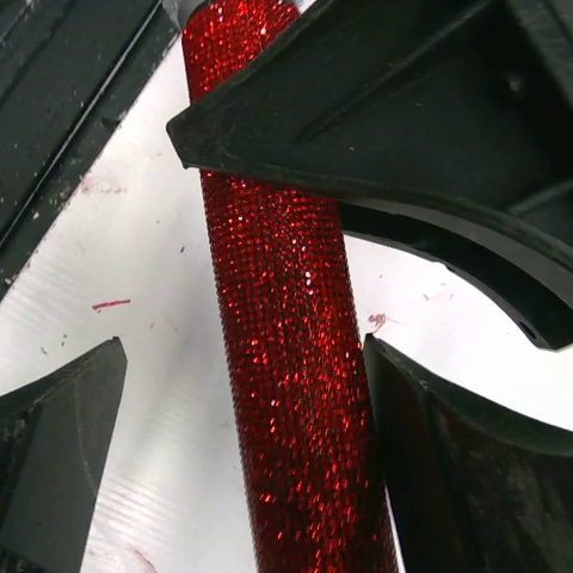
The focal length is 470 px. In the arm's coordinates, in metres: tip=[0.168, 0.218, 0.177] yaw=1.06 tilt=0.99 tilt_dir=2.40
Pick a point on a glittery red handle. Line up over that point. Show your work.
Glittery red handle: at (294, 349)
Where the gripper would land: (242, 351)
Gap right in the image ≈ 0.000 m
Gap up in the image ≈ 0.002 m
Image right, in the arm's axes = (cos(yaw), sin(yaw)) = (cos(1.06), sin(1.06)) = (0.489, 0.872)
Image up, in the arm's axes = (-sin(yaw), cos(yaw)) = (-0.872, 0.489)
Move = gap right × image right + gap up × image up = 0.000 × (0.489, 0.872) + 0.002 × (-0.872, 0.489) = (-0.002, 0.001) m
Goal = tip + move = (0.168, 0.218) + (-0.002, 0.001) = (0.166, 0.219) m
Length of the move = √((-0.002)² + 0.001²) = 0.002 m
Lined up before moving (within 0.02 m)? 0.002 < 0.02, so yes
